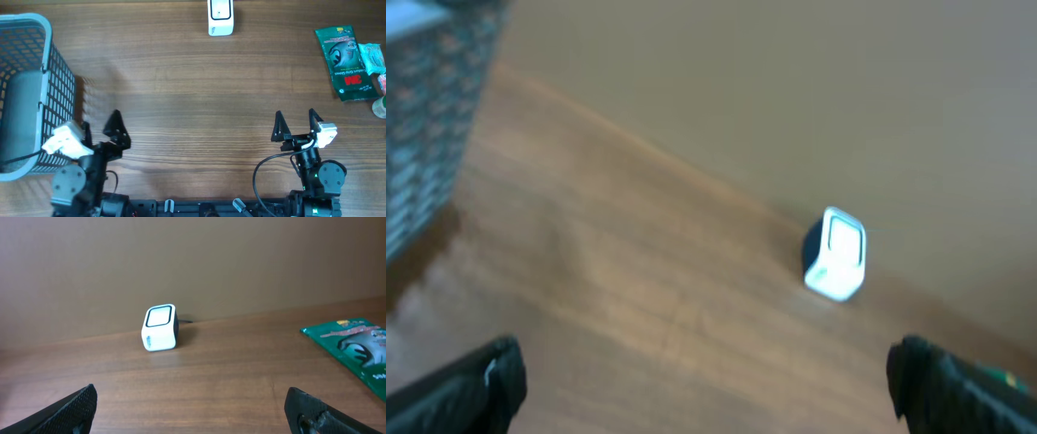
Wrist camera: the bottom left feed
- fingertips → the green packet near (x=355, y=346): 405 millimeters
